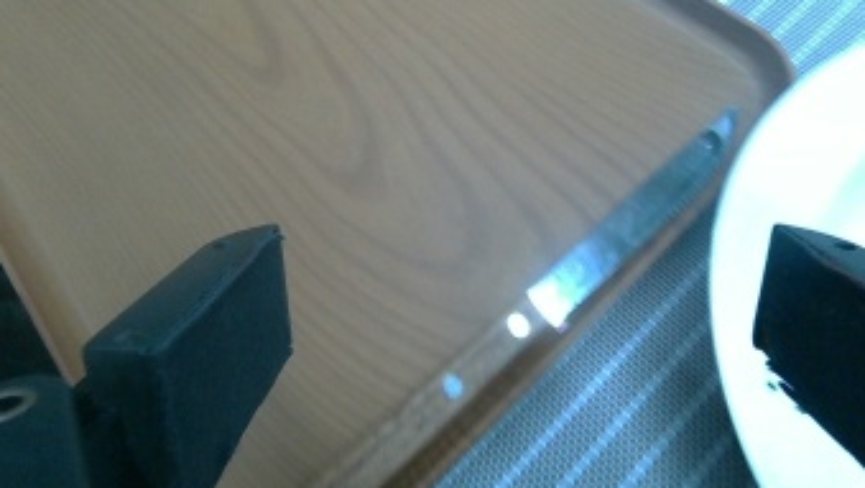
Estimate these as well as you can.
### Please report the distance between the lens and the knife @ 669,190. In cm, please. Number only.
19.8

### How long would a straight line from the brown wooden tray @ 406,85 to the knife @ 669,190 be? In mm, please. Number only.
112

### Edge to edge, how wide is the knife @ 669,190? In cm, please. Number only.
1.6

